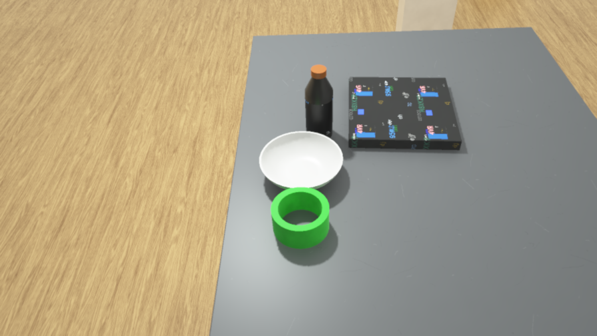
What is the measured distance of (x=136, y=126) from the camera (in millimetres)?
2347

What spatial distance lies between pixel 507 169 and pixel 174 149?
161.4 cm

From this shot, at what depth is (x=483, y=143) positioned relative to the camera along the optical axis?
988mm

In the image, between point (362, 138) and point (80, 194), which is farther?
point (80, 194)

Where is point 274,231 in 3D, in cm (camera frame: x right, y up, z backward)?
(-4.2, -11.0, -83.1)

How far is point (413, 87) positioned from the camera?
3.594ft

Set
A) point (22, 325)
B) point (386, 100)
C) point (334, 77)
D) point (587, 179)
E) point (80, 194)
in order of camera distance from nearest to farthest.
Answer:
1. point (587, 179)
2. point (386, 100)
3. point (334, 77)
4. point (22, 325)
5. point (80, 194)

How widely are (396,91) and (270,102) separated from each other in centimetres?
29.0

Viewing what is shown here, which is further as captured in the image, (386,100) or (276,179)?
(386,100)

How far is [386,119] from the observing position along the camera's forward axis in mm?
1016

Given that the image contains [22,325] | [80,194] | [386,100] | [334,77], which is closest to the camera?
[386,100]

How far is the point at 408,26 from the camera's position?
8.297 feet

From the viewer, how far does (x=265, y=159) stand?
93.4 cm

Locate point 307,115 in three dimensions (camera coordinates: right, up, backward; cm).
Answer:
(1.8, 10.7, -98.0)

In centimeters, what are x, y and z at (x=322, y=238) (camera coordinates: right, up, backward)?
(4.0, -12.0, -81.9)

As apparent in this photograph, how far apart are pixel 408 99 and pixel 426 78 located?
9.8 cm

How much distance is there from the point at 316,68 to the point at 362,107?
176 mm

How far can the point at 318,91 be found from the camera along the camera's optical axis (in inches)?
36.60

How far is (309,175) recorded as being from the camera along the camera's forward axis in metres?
0.935

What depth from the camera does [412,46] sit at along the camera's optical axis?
1273mm

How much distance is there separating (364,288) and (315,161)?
0.973 feet

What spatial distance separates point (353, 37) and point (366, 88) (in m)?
0.282

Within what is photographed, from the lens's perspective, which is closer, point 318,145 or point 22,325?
point 318,145
